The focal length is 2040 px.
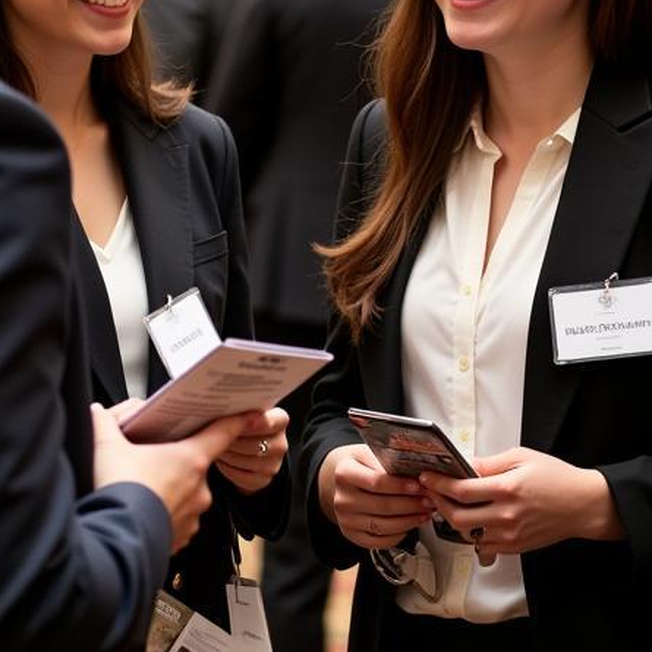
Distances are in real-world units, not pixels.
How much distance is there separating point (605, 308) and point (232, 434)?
2.16 feet

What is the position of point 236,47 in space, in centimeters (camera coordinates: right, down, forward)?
(-22, -68, 499)

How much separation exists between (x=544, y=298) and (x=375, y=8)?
101 inches

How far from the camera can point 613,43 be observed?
100 inches

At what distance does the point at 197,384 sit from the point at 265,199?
3271 millimetres

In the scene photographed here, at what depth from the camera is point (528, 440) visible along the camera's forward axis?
239 cm

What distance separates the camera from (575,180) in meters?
2.44

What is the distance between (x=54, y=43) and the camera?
99.8 inches

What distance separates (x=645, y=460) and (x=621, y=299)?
19 centimetres

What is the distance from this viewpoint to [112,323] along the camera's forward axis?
2.42m

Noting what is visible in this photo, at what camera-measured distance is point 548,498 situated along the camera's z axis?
2.27 metres

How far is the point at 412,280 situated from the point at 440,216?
0.35 feet

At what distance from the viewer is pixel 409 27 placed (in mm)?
2669

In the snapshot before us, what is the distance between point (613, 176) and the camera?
2429 mm

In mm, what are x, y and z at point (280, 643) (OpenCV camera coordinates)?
(-101, 703, 4572)

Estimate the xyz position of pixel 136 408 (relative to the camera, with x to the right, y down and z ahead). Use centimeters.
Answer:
(-17, 7, 182)

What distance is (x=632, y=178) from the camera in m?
2.42
